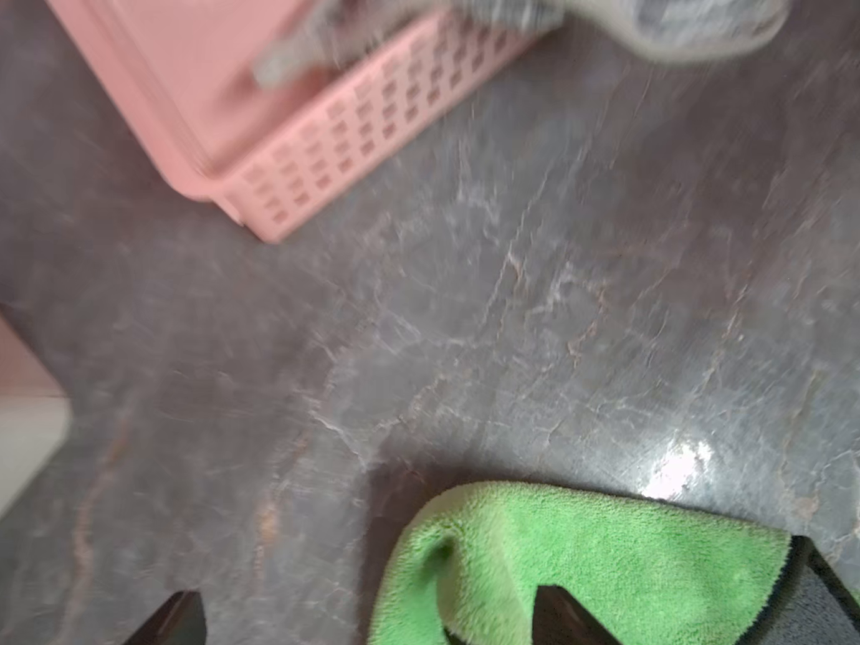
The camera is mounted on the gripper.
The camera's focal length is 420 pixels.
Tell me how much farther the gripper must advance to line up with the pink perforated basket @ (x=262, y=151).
127 millimetres.

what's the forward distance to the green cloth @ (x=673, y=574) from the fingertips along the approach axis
78 millimetres.

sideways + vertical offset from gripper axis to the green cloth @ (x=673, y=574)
Right by 149 millimetres; down by 88 millimetres.

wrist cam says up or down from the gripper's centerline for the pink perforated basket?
Up.

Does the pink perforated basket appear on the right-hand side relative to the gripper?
No.

